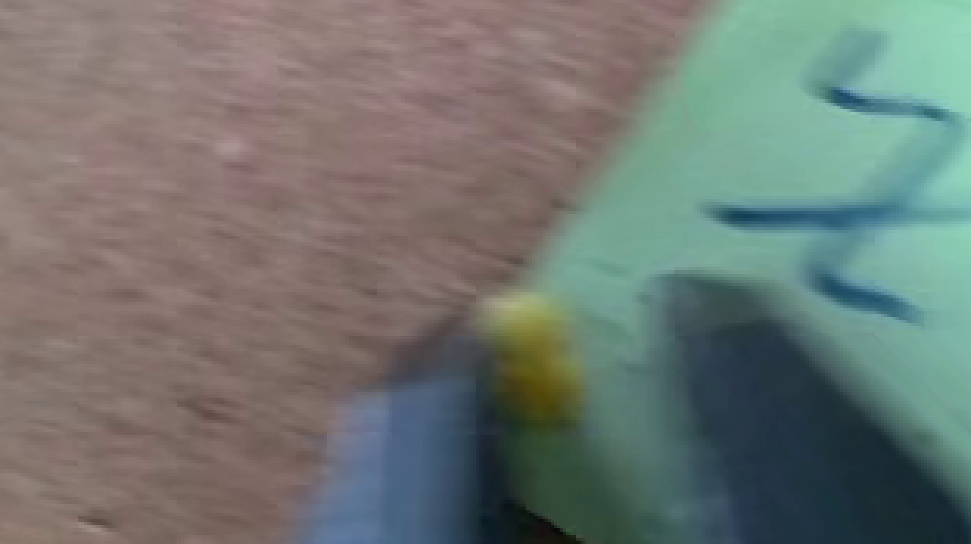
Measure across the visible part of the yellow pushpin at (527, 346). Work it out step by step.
Real size ≈ 1.4 cm
Edges: (511, 289), (552, 430)
Size in the image = √((552 − 511)² + (430 − 289)²) = 147 px
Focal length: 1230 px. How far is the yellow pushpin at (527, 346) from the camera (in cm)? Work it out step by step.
Depth = focal length × real size / size in the image = 1230 × 1.4 / 147 = 11.7 cm
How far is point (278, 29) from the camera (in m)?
0.142
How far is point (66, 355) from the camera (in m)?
0.125
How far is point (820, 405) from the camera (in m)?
0.083
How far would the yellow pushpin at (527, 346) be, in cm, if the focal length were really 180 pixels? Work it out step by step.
Depth = focal length × real size / size in the image = 180 × 1.4 / 147 = 1.7 cm
